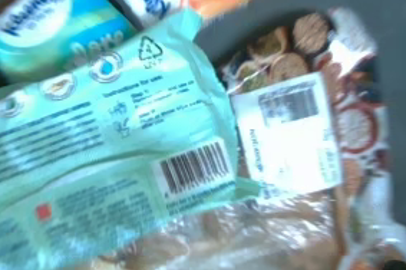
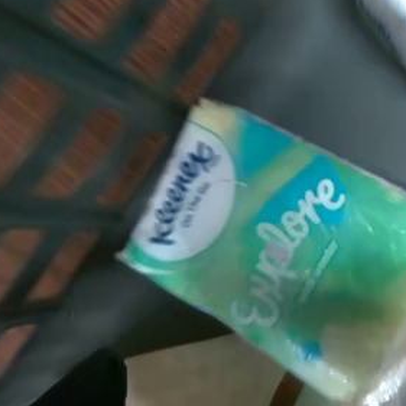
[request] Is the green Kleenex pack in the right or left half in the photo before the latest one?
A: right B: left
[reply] B: left
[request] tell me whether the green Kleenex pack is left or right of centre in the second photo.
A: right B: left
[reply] A: right
